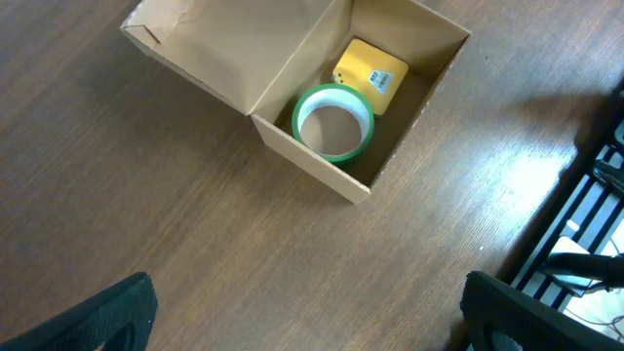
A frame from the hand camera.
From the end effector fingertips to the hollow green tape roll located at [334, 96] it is 31.0 centimetres.
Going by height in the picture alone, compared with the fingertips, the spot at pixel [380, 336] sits lower.
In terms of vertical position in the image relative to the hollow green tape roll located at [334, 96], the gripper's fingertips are further down.
